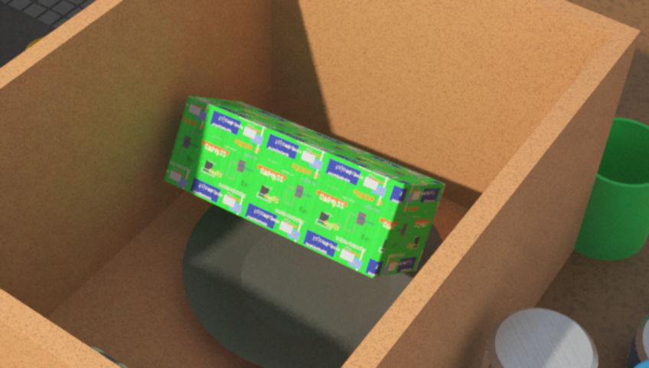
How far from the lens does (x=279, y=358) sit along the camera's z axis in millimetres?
751

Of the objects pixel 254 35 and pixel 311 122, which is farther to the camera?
pixel 311 122

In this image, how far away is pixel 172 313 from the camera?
79.4 cm

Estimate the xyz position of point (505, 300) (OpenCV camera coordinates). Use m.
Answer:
(0.119, 0.076, 0.706)

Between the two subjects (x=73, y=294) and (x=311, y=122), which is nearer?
(x=73, y=294)

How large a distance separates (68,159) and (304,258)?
20.2cm

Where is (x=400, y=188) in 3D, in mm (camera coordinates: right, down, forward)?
(50, 3, 708)

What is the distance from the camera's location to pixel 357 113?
884 mm

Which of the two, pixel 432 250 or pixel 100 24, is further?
pixel 432 250

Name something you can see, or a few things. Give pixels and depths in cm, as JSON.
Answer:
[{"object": "mug", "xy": [617, 203], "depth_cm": 80.0}]

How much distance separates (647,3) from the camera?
42.51 inches

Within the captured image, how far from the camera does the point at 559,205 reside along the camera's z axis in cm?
71.8

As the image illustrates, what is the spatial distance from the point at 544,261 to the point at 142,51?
1.046 feet

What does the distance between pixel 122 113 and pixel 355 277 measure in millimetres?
214

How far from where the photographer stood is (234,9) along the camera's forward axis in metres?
0.821

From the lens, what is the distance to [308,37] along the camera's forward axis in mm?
863

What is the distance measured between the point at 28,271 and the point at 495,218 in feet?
1.117

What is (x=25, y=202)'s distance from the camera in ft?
2.315
